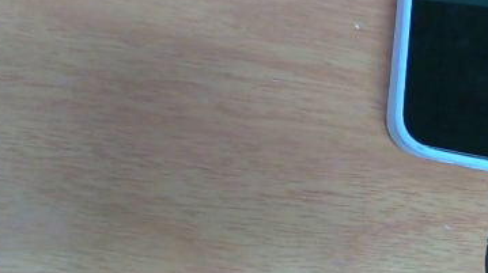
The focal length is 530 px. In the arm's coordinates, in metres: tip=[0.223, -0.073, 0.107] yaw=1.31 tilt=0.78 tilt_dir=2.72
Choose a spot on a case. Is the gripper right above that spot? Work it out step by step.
Case: pixel (408, 144)
Spot straight below the gripper: (197, 245)
Offset right in the image: about 0.078 m
Offset up in the image: about 0.037 m
Image right, in the arm's axes = (cos(yaw), sin(yaw)) = (cos(1.31), sin(1.31)) = (0.258, 0.966)
Image up, in the arm's axes = (-sin(yaw), cos(yaw)) = (-0.966, 0.258)
Move = offset right * image right + offset up * image up = 0.078 * (0.258, 0.966) + 0.037 * (-0.966, 0.258) = (-0.016, 0.085) m
New position = tip + move = (0.223, -0.073) + (-0.016, 0.085) = (0.207, 0.012) m
Length of the move = sqrt((-0.016)^2 + 0.085^2) = 0.086 m
Lined up (within 0.02 m)? 0.086 >= 0.02, so no
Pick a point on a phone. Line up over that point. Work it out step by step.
Phone: pixel (487, 56)
Spot straight below the gripper: (197, 245)
Offset right in the image: about 0.115 m
Offset up in the image: about 0.074 m
Image right, in the arm's axes = (cos(yaw), sin(yaw)) = (cos(1.31), sin(1.31)) = (0.258, 0.966)
Image up, in the arm's axes = (-sin(yaw), cos(yaw)) = (-0.966, 0.258)
Move = offset right * image right + offset up * image up = 0.115 * (0.258, 0.966) + 0.074 * (-0.966, 0.258) = (-0.042, 0.130) m
New position = tip + move = (0.223, -0.073) + (-0.042, 0.130) = (0.181, 0.057) m
Length of the move = sqrt((-0.042)^2 + 0.130^2) = 0.137 m
Lined up before the move (within 0.02 m)? 0.137 >= 0.02, so no
